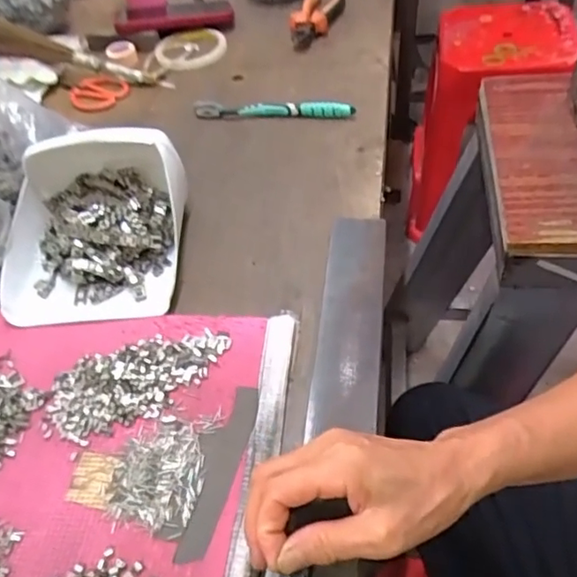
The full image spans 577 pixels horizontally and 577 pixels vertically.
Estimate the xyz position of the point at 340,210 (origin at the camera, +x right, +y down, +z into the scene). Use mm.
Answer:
(50, -75, 559)

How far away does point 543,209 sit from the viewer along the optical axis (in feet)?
1.89

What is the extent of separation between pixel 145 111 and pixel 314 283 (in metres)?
0.37

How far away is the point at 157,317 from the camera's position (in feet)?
1.57

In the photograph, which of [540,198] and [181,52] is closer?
[540,198]

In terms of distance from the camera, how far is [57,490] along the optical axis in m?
0.39

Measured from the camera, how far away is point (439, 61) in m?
1.25

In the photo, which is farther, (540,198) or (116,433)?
(540,198)

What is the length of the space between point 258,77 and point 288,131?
0.440ft

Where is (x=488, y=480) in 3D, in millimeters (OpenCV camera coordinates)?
(111, 106, 323)

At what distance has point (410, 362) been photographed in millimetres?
1251

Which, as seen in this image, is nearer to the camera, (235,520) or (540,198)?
(235,520)

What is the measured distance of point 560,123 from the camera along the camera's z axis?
26.01 inches

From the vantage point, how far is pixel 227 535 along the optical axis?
1.187 ft

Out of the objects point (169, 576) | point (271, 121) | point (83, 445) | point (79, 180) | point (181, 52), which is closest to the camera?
point (169, 576)

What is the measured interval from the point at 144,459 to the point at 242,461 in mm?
67

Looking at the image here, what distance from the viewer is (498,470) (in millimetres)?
327

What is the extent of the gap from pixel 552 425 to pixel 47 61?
2.426 ft

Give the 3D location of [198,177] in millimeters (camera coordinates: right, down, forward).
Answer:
(-94, -117, 613)

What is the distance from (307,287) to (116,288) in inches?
6.49

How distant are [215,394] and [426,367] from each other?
35.15 inches

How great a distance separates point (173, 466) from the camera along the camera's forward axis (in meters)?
0.39

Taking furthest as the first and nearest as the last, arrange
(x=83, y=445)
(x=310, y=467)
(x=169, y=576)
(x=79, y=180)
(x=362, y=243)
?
(x=79, y=180) > (x=362, y=243) > (x=83, y=445) > (x=169, y=576) > (x=310, y=467)
